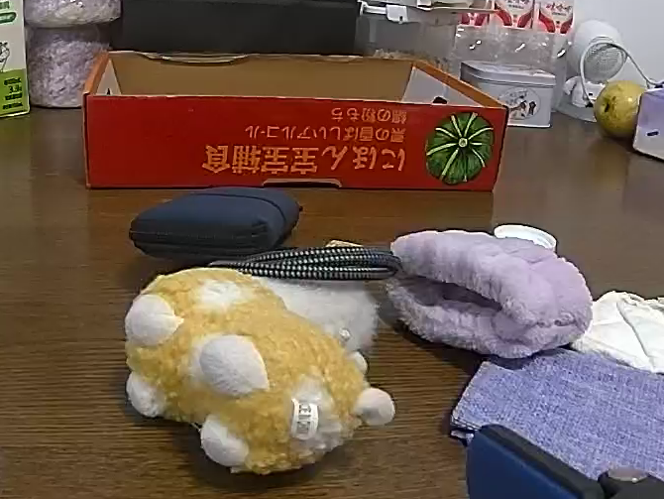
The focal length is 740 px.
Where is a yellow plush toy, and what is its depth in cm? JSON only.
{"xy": [252, 373], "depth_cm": 22.8}
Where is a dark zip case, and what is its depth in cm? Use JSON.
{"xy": [217, 221], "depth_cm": 36.1}
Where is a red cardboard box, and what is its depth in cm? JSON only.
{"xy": [293, 155], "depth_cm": 54.4}
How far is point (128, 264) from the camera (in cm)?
42.7
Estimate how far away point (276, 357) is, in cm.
23.1
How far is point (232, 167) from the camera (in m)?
0.543
